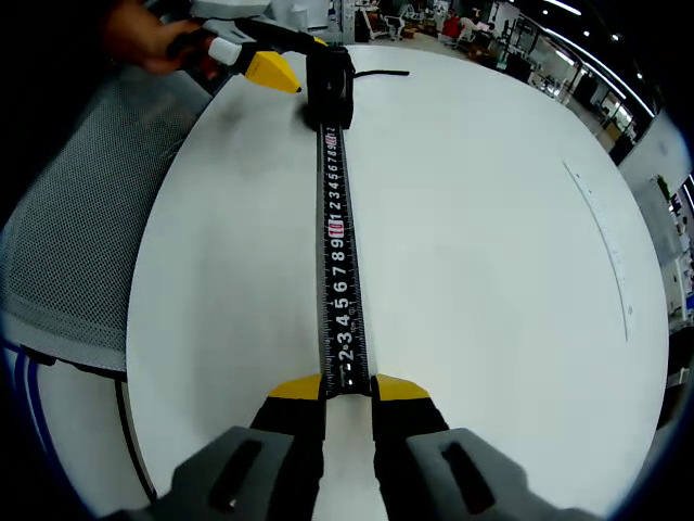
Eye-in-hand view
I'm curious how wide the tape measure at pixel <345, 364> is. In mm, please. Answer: 22
